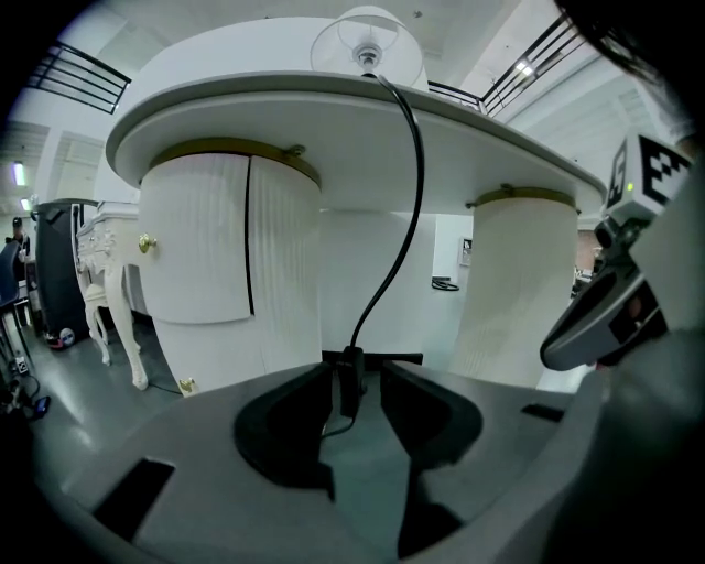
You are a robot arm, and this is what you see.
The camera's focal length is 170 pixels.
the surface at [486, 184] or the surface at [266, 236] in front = the surface at [266, 236]
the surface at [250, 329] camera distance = 21 cm
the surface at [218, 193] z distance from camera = 16 cm
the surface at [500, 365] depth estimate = 28 cm
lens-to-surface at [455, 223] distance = 316 cm
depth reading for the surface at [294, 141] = 19 cm
